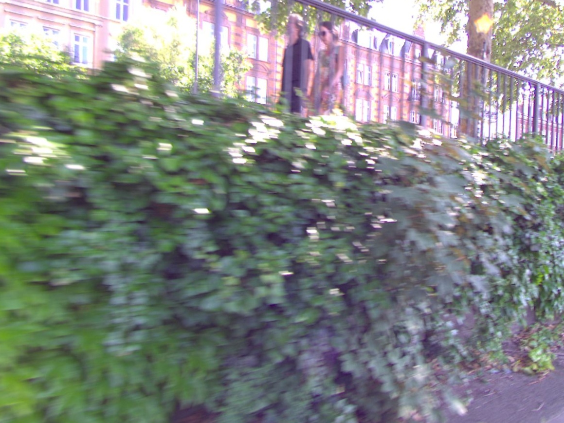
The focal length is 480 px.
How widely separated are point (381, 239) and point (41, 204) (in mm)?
1633

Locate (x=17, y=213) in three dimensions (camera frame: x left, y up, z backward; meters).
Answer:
(1.20, -0.01, -2.40)

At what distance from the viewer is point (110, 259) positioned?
2319 mm

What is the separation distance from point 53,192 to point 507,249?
3.39 meters

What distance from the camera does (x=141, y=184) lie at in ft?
7.95

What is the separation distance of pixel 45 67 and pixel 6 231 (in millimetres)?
789

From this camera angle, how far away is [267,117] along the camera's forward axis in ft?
10.4

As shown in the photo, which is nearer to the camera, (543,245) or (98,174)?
(98,174)

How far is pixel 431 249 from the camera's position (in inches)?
128

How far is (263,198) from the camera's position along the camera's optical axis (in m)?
2.64

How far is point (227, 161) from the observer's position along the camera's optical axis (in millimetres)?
2582

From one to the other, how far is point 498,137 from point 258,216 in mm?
3023

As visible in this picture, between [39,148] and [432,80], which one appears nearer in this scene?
[39,148]

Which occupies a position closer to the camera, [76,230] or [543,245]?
[76,230]

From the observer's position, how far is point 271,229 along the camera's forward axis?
8.81ft

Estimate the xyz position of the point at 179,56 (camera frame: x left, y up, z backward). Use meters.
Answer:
(0.55, 0.82, -2.74)

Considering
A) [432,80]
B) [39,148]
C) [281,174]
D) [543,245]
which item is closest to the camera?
[39,148]

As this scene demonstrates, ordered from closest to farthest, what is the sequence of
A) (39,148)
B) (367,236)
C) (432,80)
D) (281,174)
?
1. (39,148)
2. (432,80)
3. (367,236)
4. (281,174)

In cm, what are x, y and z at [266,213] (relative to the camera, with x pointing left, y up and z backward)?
(7, -1, -263)

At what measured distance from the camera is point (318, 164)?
2977mm

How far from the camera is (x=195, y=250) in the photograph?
2.55 meters

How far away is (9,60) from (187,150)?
0.90 m

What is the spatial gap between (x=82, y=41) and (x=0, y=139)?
708 mm
